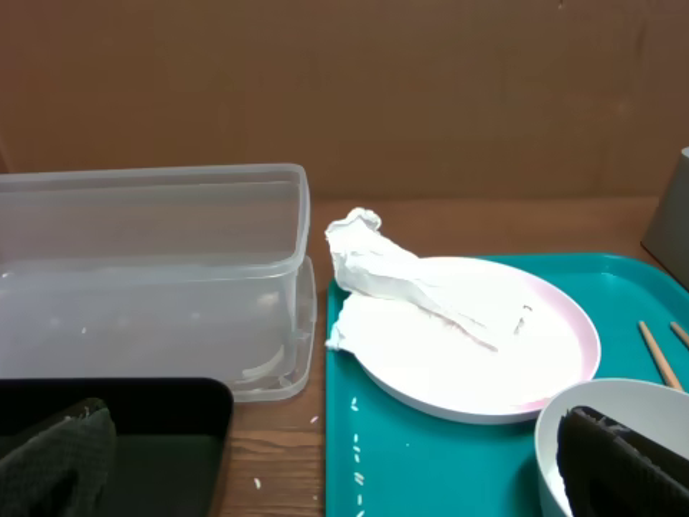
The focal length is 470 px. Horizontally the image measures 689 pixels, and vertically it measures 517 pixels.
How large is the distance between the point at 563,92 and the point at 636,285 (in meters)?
0.252

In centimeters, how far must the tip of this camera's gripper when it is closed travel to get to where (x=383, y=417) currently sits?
22.2

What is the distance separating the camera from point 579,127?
0.573 m

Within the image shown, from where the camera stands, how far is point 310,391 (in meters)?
0.328

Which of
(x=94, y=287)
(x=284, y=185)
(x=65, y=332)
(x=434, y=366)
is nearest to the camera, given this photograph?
(x=94, y=287)

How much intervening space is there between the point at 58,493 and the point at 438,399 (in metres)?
0.268

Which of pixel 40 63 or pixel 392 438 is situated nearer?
pixel 392 438

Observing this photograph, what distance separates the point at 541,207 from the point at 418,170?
0.532 ft

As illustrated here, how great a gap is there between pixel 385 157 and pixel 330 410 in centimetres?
37.8

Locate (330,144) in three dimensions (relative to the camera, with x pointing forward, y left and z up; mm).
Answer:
(590, 17, 144)

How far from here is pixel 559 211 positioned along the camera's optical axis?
58.1 cm

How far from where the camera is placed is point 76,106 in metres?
0.573

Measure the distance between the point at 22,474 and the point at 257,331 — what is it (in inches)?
9.18

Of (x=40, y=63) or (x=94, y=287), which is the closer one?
(x=94, y=287)

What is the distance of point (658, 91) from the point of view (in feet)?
1.802

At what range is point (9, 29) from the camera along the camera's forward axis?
527 millimetres

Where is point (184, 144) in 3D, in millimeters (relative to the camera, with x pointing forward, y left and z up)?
(595, 206, 146)

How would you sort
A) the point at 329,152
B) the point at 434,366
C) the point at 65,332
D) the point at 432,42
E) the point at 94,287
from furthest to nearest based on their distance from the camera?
the point at 329,152, the point at 432,42, the point at 434,366, the point at 65,332, the point at 94,287

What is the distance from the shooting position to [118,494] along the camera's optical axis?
10.14 inches

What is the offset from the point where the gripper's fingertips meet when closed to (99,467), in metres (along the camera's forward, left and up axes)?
(-0.005, 0.046, -0.007)

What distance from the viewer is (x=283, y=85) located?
0.553 meters

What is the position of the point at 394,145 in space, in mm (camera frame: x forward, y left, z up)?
(589, -62, 142)

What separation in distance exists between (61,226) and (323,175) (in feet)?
1.013

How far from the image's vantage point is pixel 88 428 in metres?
0.085

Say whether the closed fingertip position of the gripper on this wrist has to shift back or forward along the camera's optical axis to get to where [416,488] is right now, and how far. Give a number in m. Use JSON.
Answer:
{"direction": "forward", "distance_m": 0.164}

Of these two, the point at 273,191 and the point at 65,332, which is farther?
the point at 273,191

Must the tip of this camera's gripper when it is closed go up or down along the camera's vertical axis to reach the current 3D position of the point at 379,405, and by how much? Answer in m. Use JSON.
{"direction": "down", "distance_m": 0.065}
